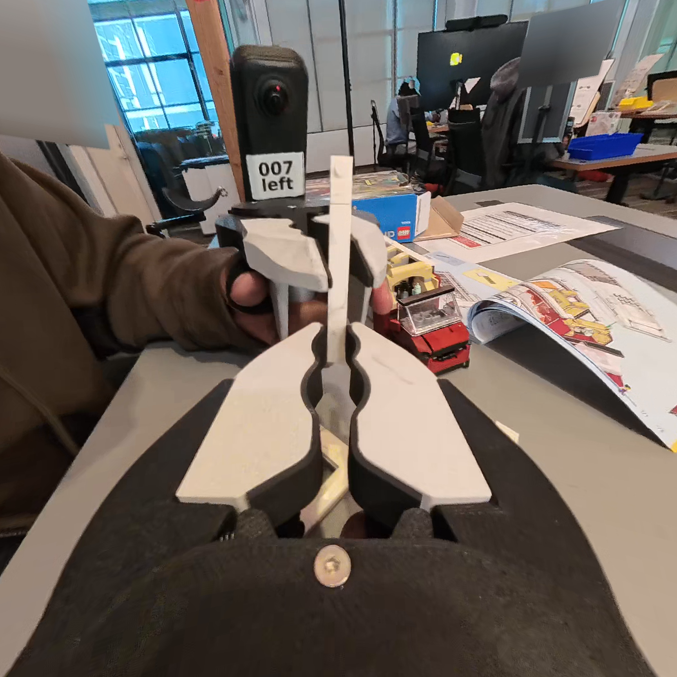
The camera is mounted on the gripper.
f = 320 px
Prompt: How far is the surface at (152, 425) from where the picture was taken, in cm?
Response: Roughly 25.1 cm from the viewpoint.

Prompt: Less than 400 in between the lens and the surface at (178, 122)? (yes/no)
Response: yes

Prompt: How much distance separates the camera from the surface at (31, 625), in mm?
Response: I'd say 151 mm.

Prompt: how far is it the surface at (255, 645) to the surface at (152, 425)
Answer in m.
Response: About 0.252 m.

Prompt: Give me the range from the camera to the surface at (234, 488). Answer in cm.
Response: Close to 6.4 cm.

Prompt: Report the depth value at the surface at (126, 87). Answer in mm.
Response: Roughly 4567 mm from the viewpoint.

